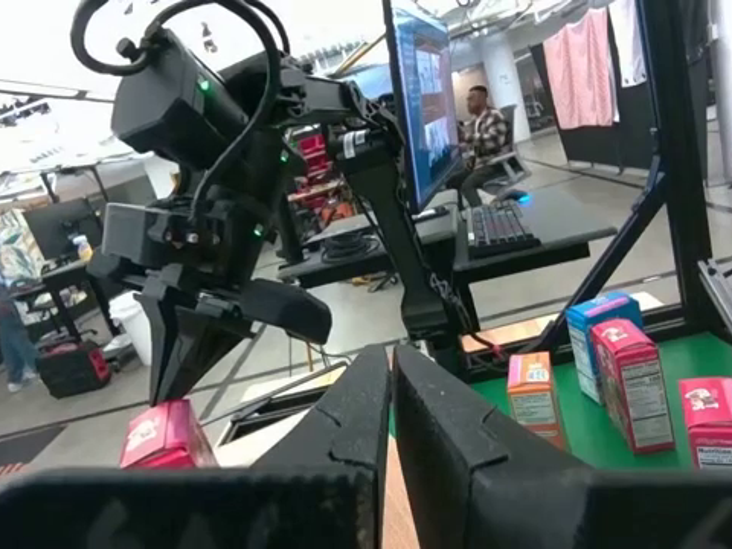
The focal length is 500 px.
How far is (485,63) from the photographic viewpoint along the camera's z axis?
16.858ft

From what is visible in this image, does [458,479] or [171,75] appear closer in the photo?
[458,479]

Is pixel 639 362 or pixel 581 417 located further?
pixel 581 417

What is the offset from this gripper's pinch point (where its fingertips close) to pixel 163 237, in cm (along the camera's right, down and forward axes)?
(-13.0, -4.3, 19.0)

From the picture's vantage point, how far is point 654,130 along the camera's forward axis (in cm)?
65.8

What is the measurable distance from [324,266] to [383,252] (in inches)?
6.10

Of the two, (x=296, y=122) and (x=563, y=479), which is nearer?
(x=563, y=479)

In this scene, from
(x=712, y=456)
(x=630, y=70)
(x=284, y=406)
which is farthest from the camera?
(x=630, y=70)

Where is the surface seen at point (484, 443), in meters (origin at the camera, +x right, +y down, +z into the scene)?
(0.015, 0.022, 0.064)

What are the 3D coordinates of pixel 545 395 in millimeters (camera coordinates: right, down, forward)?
(173, 117, 484)

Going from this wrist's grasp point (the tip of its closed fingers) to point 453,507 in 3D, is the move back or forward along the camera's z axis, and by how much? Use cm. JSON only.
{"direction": "back", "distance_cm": 4.5}

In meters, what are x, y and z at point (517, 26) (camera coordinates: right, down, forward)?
(1.542, -2.530, 5.105)

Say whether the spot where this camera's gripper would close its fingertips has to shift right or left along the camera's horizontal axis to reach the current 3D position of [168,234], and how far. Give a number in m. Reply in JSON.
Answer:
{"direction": "left", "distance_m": 0.127}

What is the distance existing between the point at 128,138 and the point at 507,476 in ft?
0.99

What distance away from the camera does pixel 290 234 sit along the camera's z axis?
1.28m

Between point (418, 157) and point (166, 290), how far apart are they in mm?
804

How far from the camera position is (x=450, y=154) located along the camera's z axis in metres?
1.38

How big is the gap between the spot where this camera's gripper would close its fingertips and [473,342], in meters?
0.75

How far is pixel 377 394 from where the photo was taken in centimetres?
7.9

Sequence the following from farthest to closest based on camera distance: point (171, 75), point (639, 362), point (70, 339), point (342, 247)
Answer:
point (70, 339), point (342, 247), point (639, 362), point (171, 75)

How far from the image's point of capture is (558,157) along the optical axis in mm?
5702

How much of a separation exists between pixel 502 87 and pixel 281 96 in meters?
5.41

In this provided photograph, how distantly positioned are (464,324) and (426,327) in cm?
6.7

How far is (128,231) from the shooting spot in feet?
1.00

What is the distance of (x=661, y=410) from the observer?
0.51 meters

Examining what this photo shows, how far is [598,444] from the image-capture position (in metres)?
0.56

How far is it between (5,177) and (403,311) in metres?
5.80
